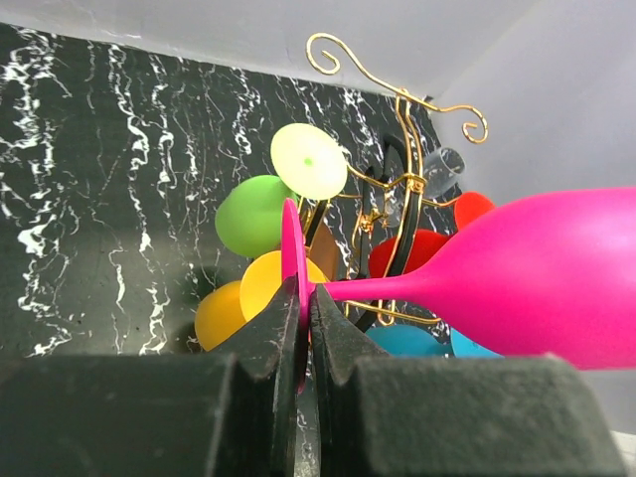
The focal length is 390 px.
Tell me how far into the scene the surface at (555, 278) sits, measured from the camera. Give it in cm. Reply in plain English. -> In this image, the depth of the surface at (555, 278) is roughly 14.2 cm.
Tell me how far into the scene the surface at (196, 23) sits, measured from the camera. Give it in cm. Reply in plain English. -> In this image, the depth of the surface at (196, 23) is roughly 66.2 cm.
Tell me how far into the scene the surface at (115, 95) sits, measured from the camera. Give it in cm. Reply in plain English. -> In this image, the depth of the surface at (115, 95) is roughly 59.2 cm.
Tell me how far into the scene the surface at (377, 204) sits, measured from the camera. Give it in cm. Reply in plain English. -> In this image, the depth of the surface at (377, 204) is roughly 44.0 cm.
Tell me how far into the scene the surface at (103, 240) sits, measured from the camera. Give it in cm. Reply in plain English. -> In this image, the depth of the surface at (103, 240) is roughly 49.5 cm.
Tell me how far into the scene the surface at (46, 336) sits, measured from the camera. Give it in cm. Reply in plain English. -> In this image, the depth of the surface at (46, 336) is roughly 42.4 cm.
